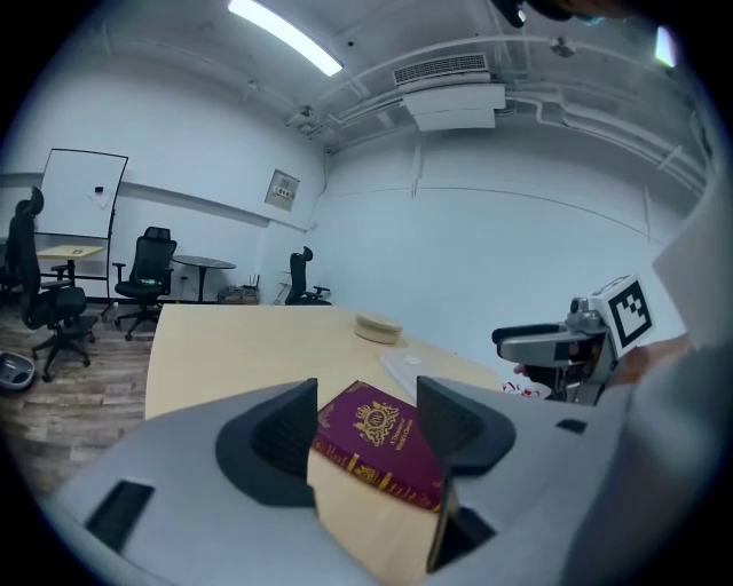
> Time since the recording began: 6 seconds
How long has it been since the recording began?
It has been 6 seconds since the recording began.
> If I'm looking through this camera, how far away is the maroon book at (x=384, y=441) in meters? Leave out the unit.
0.20
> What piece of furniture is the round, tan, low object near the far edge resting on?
The light wooden table
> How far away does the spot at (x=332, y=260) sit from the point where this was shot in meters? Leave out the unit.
2.50
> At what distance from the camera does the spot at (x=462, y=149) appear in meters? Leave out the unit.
1.46
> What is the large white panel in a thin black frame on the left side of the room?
A whiteboard
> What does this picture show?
A gripper reaches toward a book on a light wooden table in a white-walled room with office chairs and a whiteboard.
